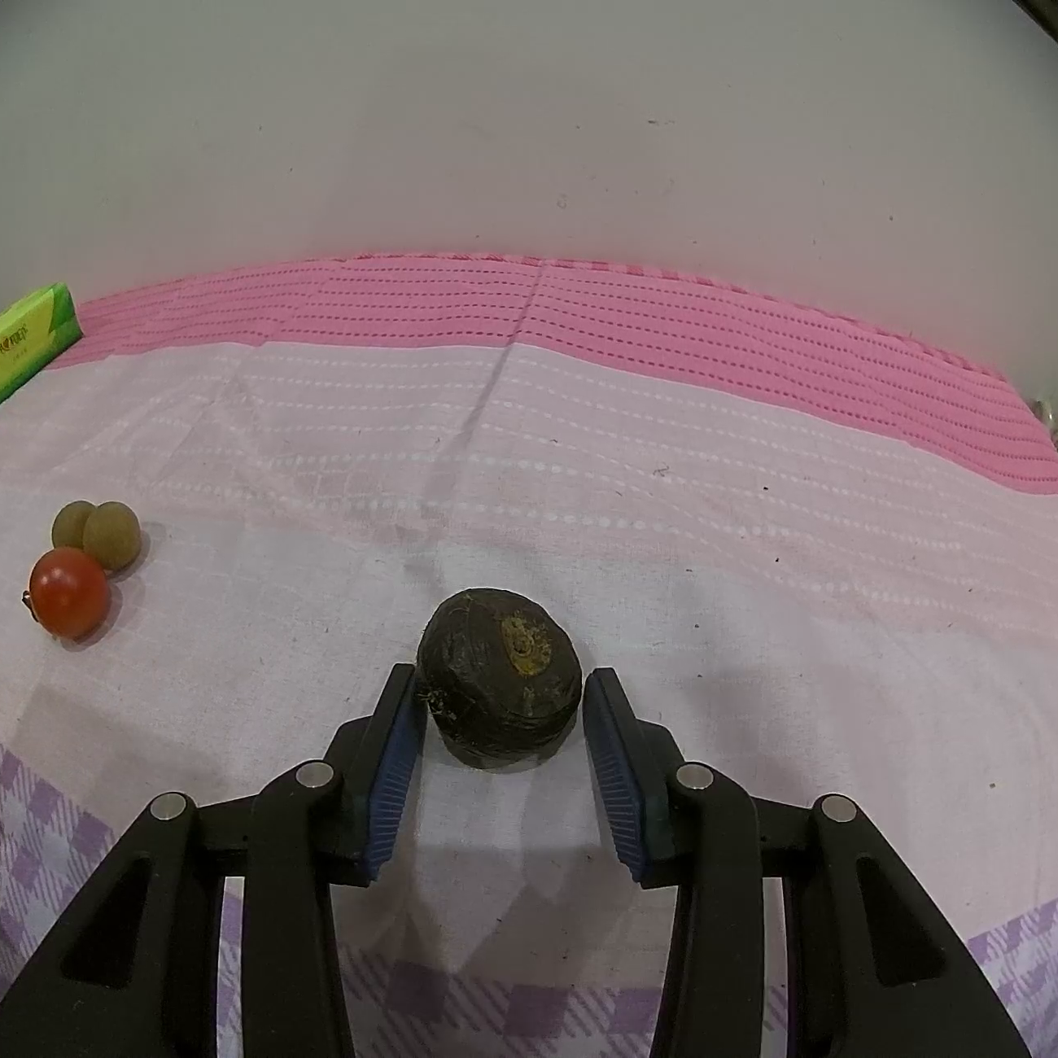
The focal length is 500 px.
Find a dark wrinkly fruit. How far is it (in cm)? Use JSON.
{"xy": [499, 677], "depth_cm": 10.2}
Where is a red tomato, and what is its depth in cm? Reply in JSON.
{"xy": [70, 585], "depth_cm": 11.7}
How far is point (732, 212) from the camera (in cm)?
27.0
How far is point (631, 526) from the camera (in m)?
0.162
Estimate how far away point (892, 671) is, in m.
0.125
